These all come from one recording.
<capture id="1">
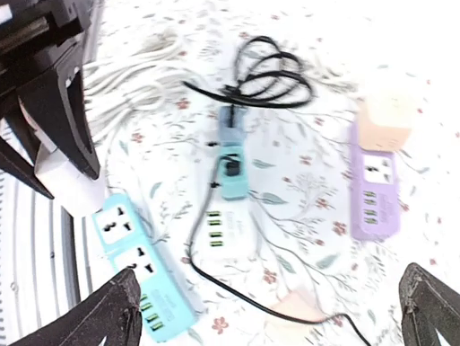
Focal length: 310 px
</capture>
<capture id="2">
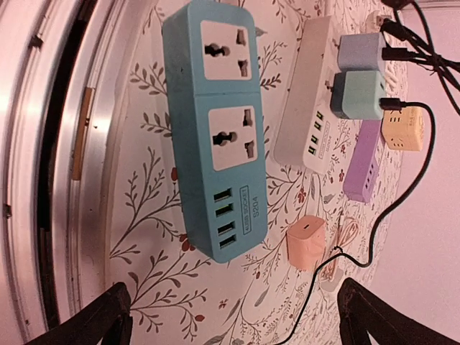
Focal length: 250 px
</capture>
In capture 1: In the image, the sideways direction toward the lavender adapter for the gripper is right.
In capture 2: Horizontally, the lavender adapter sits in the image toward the right.
